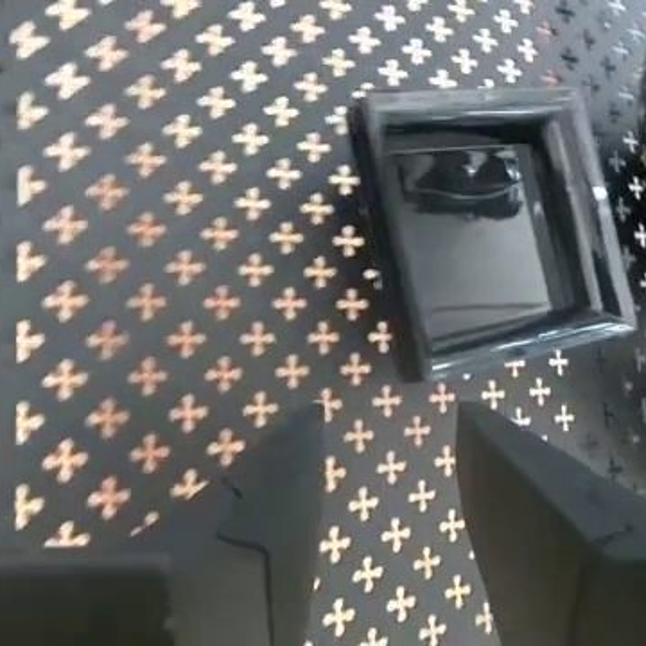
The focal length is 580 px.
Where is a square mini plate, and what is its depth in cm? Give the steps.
Position in the image: (483, 187)
Endpoints: (458, 92), (520, 356)
Size in the image = √((520 − 458)² + (356 − 92)²) = 271 px
Real size ≈ 6.5 cm
Depth = focal length × real size ÷ size in the image = 580 × 6.5 ÷ 271 = 13.9 cm
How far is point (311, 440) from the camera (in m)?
0.087
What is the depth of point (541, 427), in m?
0.160
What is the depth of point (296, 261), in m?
0.137
